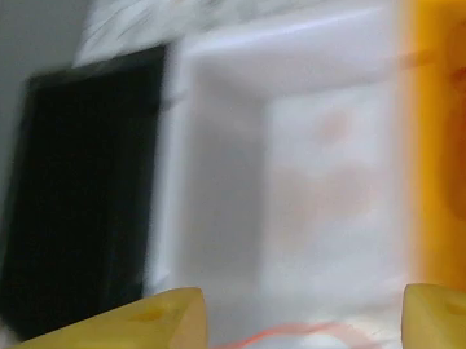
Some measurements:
Q1. If you want to line up with the yellow bin located at 430,132, is it a left or a right move? Tell me briefly.
A1. Right, no doubt.

